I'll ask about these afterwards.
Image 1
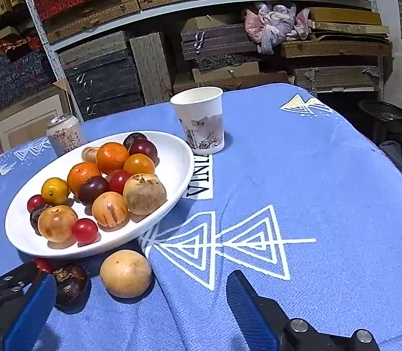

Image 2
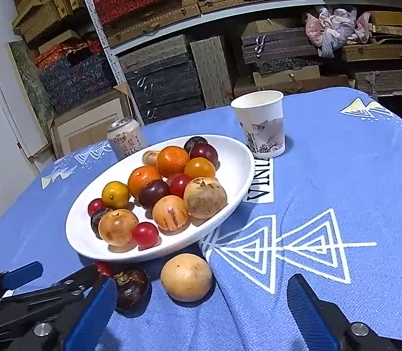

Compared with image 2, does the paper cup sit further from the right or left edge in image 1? right
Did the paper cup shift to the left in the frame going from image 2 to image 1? yes
